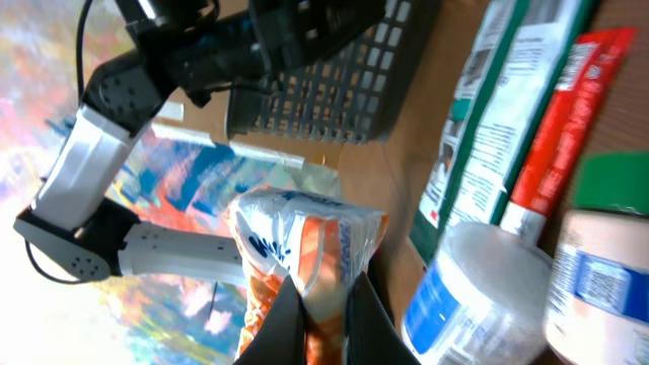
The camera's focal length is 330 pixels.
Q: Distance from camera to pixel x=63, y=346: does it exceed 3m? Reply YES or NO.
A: NO
